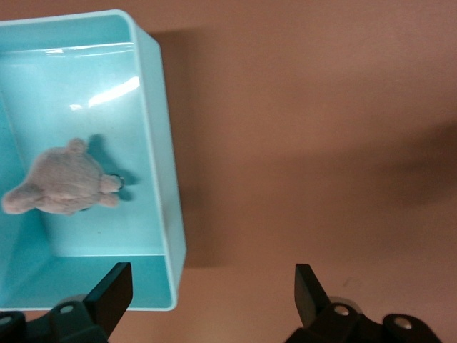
If the blue container seen at (81, 75) were dragged vertically to the bottom of the photo, would the bottom-right quarter contain it?
No
From the camera's view, to sweep the plush toy seen at (66, 181) away from the gripper, do you sweep to the left?
Yes
